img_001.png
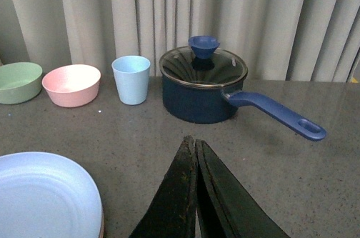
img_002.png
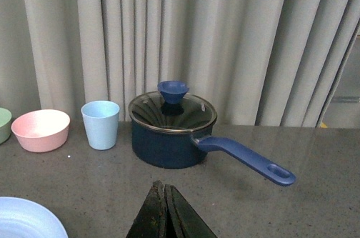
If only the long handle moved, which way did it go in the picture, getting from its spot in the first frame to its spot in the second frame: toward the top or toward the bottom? toward the bottom
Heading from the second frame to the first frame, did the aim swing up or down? down
